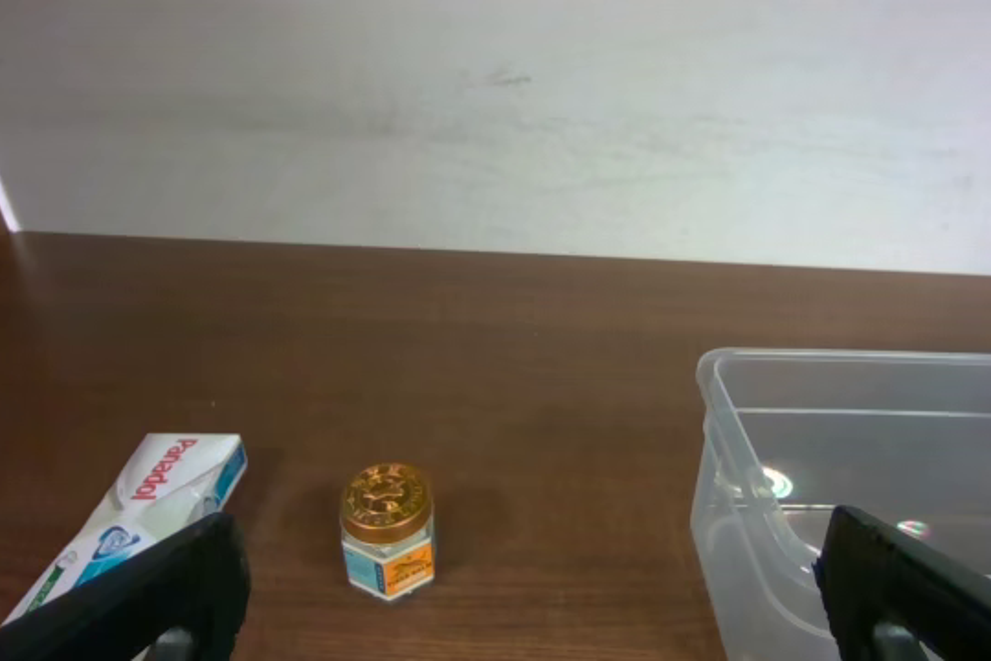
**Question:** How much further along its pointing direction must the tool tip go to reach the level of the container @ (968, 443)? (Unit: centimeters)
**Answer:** 18.1

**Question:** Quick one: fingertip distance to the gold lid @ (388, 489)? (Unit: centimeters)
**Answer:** 18.5

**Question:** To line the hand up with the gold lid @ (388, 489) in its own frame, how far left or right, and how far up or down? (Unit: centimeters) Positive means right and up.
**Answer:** (-6.7, -10.6)

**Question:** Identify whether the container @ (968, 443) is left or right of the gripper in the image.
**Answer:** right

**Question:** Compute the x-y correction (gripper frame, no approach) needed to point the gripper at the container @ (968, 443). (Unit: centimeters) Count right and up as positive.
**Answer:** (22.3, -11.6)

